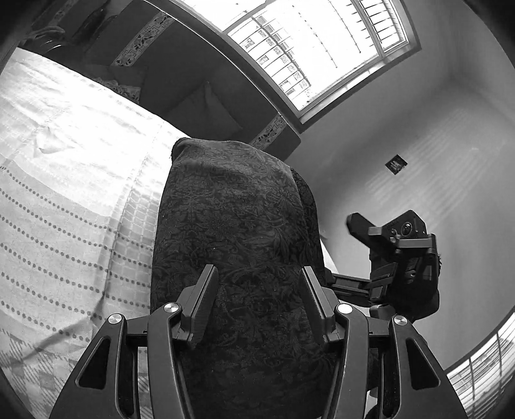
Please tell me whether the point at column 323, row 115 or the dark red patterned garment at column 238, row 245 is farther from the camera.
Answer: point at column 323, row 115
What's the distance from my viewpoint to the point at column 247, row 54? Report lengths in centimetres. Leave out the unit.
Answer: 104.8
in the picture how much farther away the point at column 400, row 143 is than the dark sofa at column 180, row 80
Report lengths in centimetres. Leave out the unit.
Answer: 66.3
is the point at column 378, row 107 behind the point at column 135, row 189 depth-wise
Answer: Yep.
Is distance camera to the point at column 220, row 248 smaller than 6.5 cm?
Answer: Nope.
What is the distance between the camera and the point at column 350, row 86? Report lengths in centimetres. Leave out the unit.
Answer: 128.3
